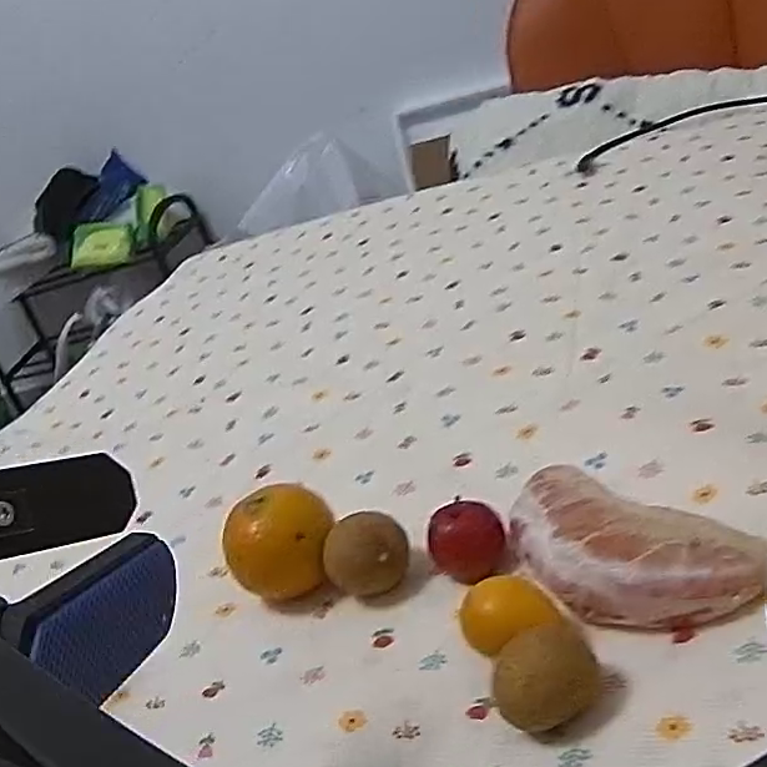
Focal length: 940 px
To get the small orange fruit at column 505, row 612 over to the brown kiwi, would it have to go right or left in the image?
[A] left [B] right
A
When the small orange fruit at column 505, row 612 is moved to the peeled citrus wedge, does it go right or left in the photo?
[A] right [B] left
A
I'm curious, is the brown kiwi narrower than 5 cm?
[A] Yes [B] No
A
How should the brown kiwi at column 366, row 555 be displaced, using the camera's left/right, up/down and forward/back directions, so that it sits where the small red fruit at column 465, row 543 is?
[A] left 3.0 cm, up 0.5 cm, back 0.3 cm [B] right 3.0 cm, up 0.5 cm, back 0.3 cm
B
